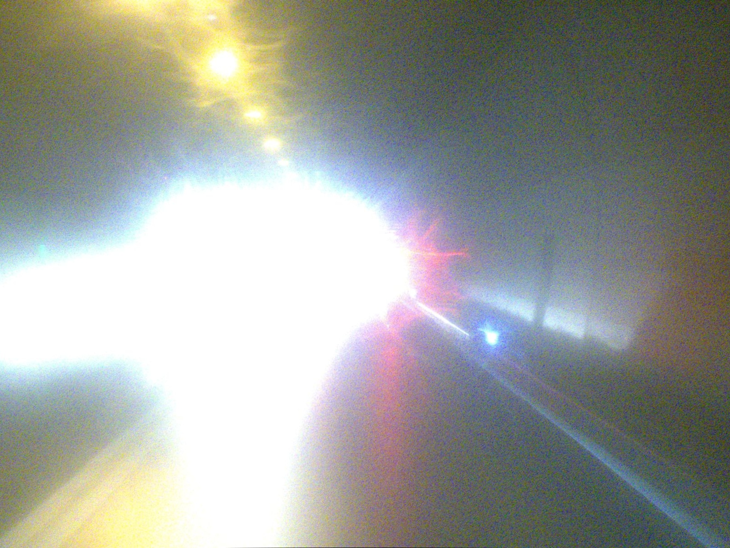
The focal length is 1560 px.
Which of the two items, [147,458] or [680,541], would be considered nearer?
[680,541]

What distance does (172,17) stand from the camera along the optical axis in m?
22.3

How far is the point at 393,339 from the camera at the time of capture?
27.6m

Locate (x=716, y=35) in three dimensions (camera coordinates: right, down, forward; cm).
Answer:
(325, -219, 1447)

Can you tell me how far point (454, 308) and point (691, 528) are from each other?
19.0 meters

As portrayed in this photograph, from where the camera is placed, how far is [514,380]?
18.2m

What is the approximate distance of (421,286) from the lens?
27810mm

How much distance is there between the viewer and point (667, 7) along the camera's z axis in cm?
1612

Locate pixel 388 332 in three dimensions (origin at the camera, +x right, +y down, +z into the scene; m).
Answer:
(0.41, 1.02, 27.56)

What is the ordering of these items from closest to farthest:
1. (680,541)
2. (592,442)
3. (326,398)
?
(680,541) → (592,442) → (326,398)

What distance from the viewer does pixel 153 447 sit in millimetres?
12000

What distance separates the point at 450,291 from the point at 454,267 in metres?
0.47

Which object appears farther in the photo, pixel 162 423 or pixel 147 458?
pixel 162 423

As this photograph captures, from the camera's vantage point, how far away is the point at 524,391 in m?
16.8

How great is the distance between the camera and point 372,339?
2755 cm

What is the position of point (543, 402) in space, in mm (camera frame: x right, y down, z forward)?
(1775, 1264, 15568)

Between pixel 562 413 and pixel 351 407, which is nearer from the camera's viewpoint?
pixel 562 413

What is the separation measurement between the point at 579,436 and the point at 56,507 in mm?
5064

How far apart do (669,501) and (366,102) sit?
3139 cm

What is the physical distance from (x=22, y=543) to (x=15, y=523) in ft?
0.58

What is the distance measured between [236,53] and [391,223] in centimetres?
416

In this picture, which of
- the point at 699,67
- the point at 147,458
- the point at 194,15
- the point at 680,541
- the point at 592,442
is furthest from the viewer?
the point at 194,15

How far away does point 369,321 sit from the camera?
27548mm
